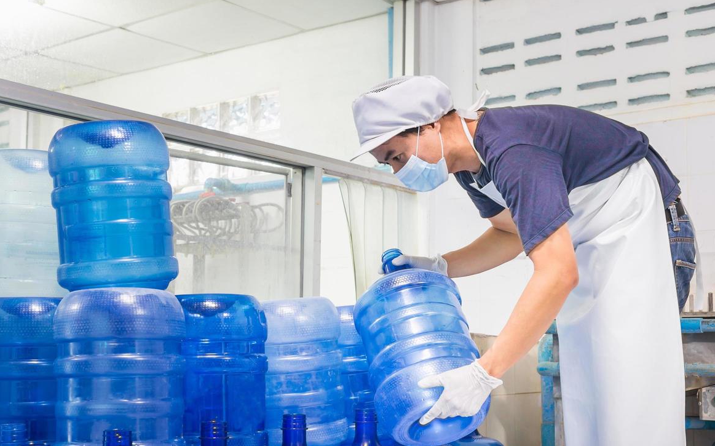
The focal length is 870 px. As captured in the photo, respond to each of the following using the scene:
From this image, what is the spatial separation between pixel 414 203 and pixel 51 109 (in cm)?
214

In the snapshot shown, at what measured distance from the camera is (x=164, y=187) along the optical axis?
7.50 ft

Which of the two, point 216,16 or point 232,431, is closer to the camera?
point 232,431

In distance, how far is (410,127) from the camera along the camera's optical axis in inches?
84.8

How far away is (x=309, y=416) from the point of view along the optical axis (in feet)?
7.43

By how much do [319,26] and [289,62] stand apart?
31 centimetres

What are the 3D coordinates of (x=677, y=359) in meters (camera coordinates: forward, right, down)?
(2.11, 0.77, 0.33)

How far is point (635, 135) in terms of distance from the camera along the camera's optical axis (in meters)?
2.23

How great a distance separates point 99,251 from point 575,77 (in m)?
2.74

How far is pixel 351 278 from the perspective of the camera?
383 cm

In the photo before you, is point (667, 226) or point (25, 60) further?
point (25, 60)

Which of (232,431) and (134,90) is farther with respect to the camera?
(134,90)

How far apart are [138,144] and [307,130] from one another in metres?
1.67

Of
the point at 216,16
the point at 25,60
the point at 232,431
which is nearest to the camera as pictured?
the point at 232,431

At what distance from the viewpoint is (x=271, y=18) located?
386cm

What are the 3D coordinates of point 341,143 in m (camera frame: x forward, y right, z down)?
(4.01, -0.07, -0.37)

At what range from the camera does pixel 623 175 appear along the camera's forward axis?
2.18 m

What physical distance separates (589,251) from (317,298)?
76 cm

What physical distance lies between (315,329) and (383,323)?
0.63ft

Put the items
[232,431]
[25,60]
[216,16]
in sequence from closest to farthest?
[232,431]
[25,60]
[216,16]

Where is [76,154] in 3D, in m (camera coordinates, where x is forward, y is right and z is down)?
(2.22, -0.73, -0.18)

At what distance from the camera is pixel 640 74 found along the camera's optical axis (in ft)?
13.1

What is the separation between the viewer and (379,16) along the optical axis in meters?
4.44
